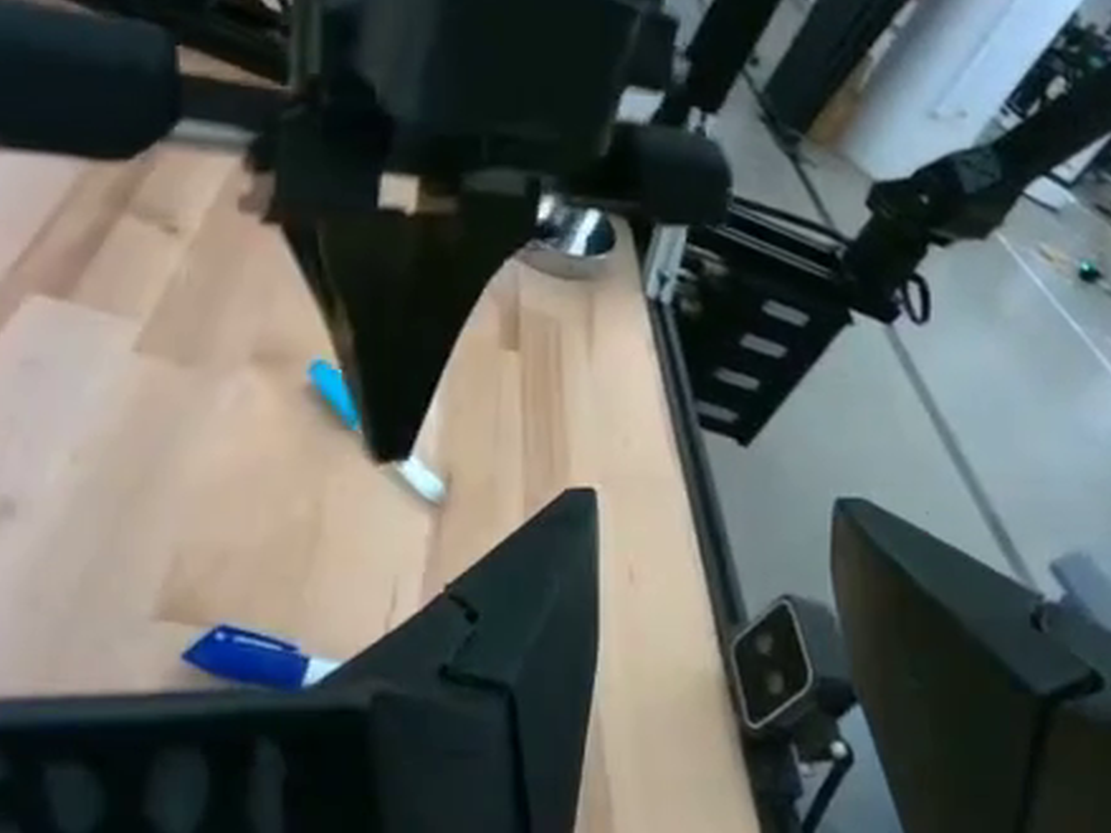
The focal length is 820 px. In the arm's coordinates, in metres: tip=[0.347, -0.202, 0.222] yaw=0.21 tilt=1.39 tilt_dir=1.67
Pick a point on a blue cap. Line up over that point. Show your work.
Blue cap: pixel (244, 657)
Going straight down, the gripper lands: below the picture
Error right in the picture ≈ -0.052 m
Error up in the picture ≈ 0.099 m
Picture right, in the arm's axes = (cos(yaw), sin(yaw)) = (cos(0.21), sin(0.21)) = (0.978, 0.208)
Picture up, in the arm's axes = (-sin(yaw), cos(yaw)) = (-0.208, 0.978)
Move = error right · picture right + error up · picture up = -0.052 · (0.978, 0.208) + 0.099 · (-0.208, 0.978) = (-0.071, 0.086) m
Target = tip + move = (0.347, -0.202) + (-0.071, 0.086) = (0.276, -0.116) m
Distance to move = √((-0.071)² + 0.086²) = 0.112 m
Lined up before the move (within 0.02 m)? 0.112 ≥ 0.02, so no
